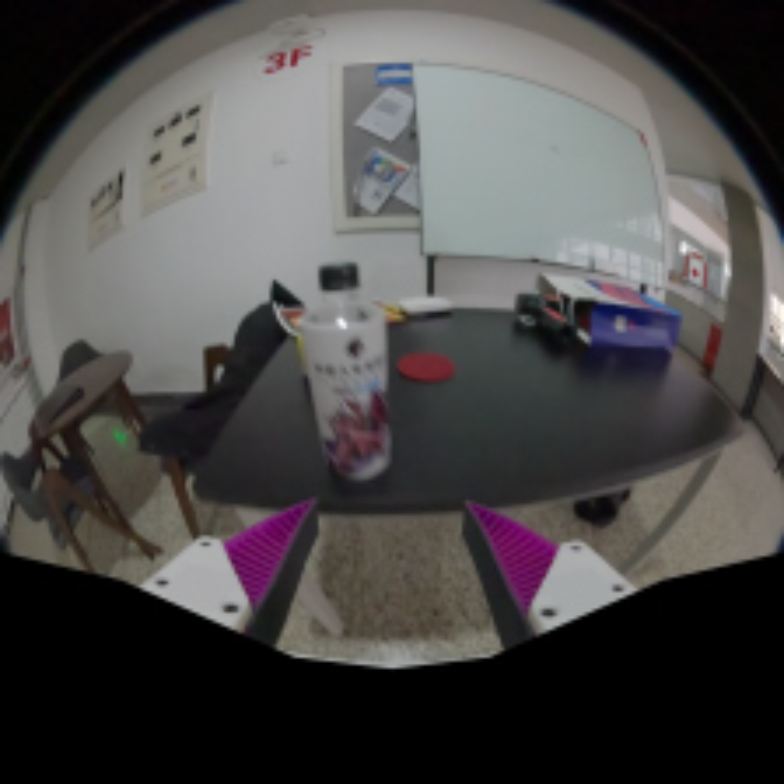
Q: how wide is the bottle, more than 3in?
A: No
